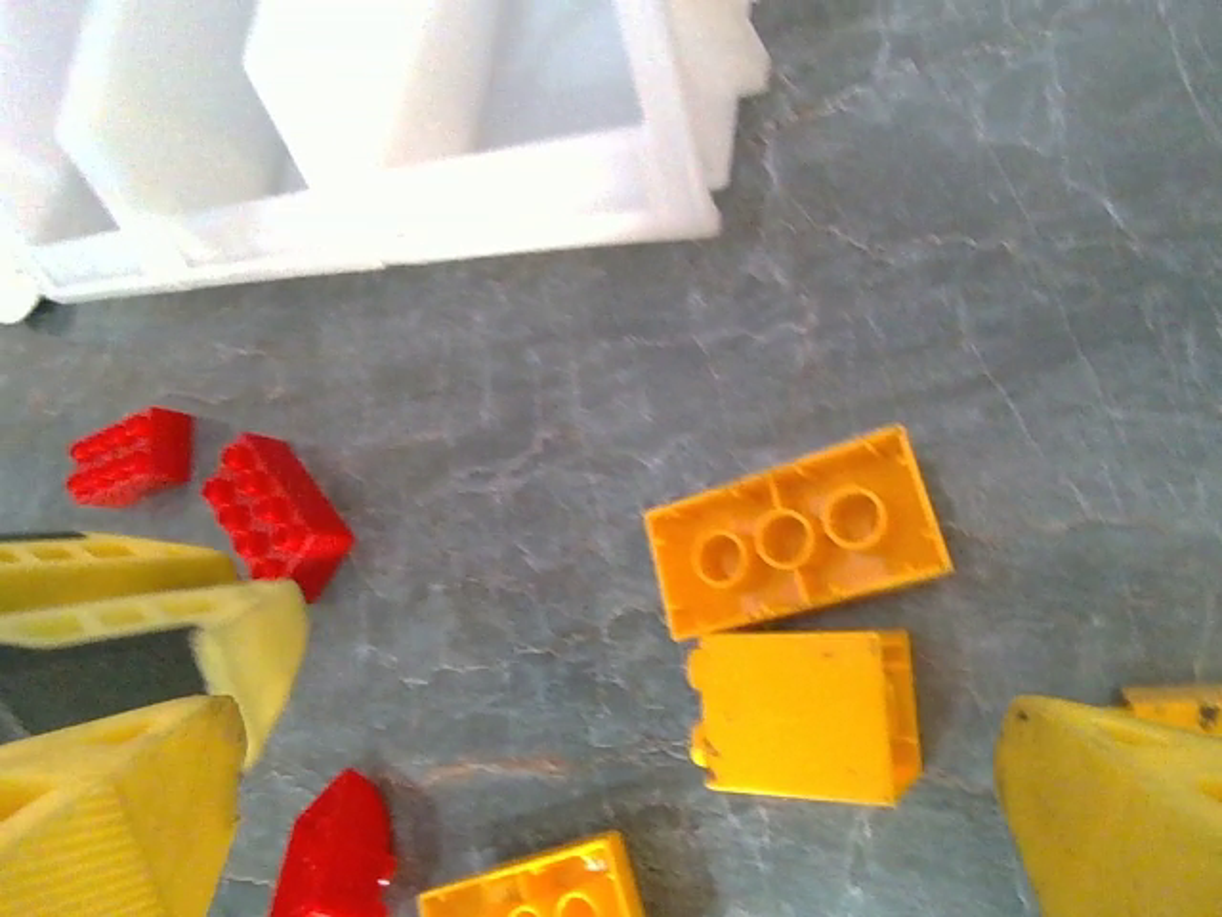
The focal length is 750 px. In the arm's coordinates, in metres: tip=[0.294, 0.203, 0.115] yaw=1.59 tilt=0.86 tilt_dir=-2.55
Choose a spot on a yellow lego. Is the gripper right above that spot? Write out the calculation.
Yellow lego: at (821, 530)
Spot straight below the gripper: (799, 695)
Gap right in the picture ~ 0.002 m
Gap up in the picture ~ 0.035 m
Picture right, in the arm's axes = (cos(yaw), sin(yaw)) = (cos(1.59), sin(1.59)) = (-0.019, 1.000)
Picture up, in the arm's axes = (-sin(yaw), cos(yaw)) = (-1.000, -0.019)
Move = gap right * picture right + gap up * picture up = 0.002 * (-0.019, 1.000) + 0.035 * (-1.000, -0.019) = (-0.035, 0.001) m
Target = tip + move = (0.294, 0.203) + (-0.035, 0.001) = (0.259, 0.204) m
Distance to move = sqrt((-0.035)**2 + 0.001**2) = 0.035 m
Lined up (within 0.02 m)? 0.035 >= 0.02, so no
